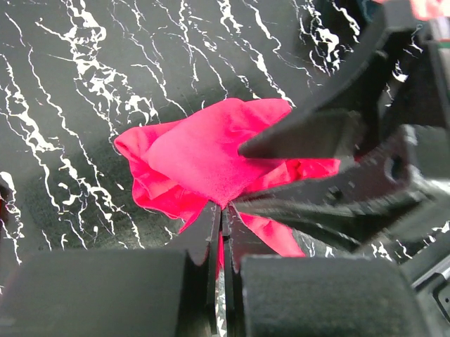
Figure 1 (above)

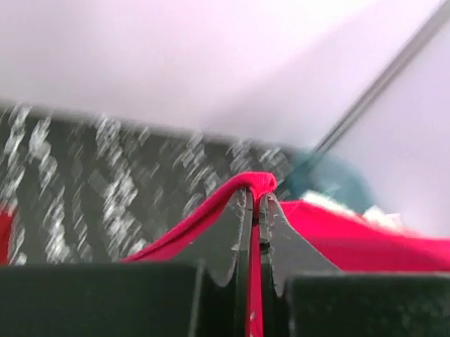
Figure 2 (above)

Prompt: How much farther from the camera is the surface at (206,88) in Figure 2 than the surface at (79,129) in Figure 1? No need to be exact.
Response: 54 cm

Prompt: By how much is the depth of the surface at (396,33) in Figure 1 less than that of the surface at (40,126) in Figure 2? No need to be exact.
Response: 67 cm

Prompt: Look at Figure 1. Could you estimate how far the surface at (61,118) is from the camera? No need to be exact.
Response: 35 cm

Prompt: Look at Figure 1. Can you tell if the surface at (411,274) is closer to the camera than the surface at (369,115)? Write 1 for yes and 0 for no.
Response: 0

